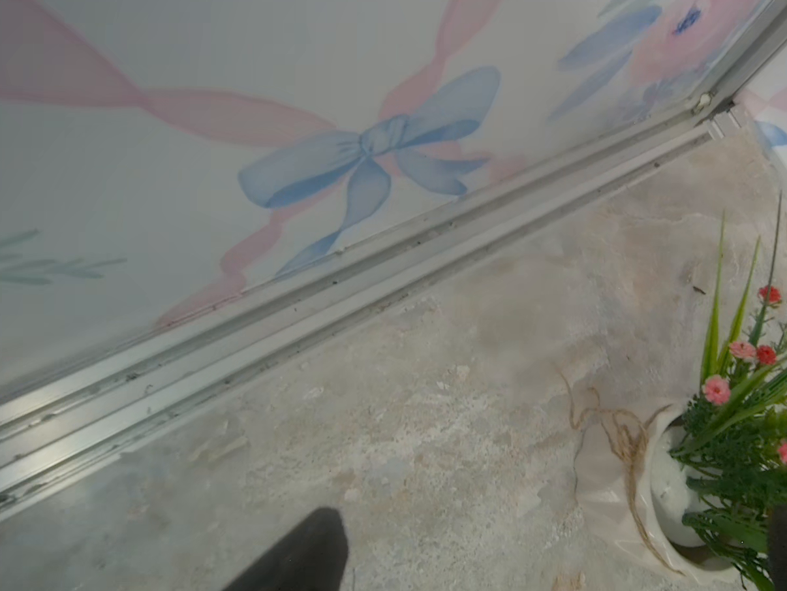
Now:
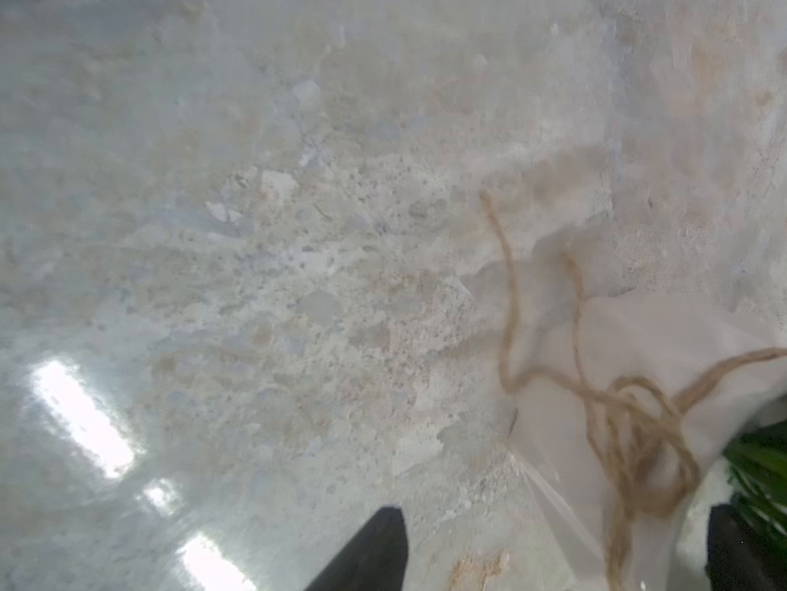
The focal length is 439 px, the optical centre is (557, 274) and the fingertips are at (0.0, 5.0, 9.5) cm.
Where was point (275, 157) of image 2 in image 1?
[461, 359]
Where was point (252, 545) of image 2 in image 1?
[452, 559]
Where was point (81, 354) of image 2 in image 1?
[389, 454]
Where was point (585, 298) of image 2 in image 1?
[602, 411]
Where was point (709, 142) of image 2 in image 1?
[652, 323]
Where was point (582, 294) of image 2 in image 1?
[601, 409]
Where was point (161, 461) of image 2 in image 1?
[415, 508]
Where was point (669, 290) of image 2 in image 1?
[648, 403]
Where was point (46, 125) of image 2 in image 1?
[385, 359]
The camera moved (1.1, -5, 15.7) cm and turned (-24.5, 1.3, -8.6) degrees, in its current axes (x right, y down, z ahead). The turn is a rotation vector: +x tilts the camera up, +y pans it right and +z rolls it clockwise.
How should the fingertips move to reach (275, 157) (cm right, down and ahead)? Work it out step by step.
Same point in image 1: (461, 359)
Lens distortion: small
Without the rotation = (461, 359) rotated by (24.5, -1.3, 8.6) degrees = (451, 152)
Shift in x = 451 - 275 = 176 px
Pixels from centre = 451 - 557 = -106 px
Depth = (focal length * move right - pixels from centre * move ahead) / shift = (439 * 1.1 - (-106) * 15.7) / 176 = (482.9 - (-1664.2)) / 176 = 2147.1 / 176 = 12.2 cm
Right of the camera ~ -7.9 cm
Down from the camera ~ -3.1 cm
From the fingertips = (right, down, depth) - fingertips = (-7.9, -3.1, 12.2) - (0.0, 5.0, 9.5) = (-7.9, -8.1, 2.7) cm
Would closing now pinch that exact spot? no
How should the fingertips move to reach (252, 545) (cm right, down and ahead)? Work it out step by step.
Same point in image 1: (452, 559)
Lens distortion: small
Without the rotation = (452, 559) rotated by (24.5, -1.3, 8.6) degrees = (435, 325)
Shift in y = 325 - 545 = -220 px
Pixels from centre = 325 - 274 = 51 px
Depth = (focal length * move down - pixels from centre * move ahead) / shift = (439 * (-5) - 51 * 15.7) / (-220) = (-2195 - 800.7) / (-220) = -2995.7 / (-220) = 13.6 cm
Right of the camera ~ -9.5 cm
Down from the camera ~ 7.9 cm
From the fingertips = (right, down, depth) - fingertips = (-9.5, 7.9, 13.6) - (0.0, 5.0, 9.5) = (-9.5, 2.9, 4.1) cm
Would closing now pinch that exact spot? no
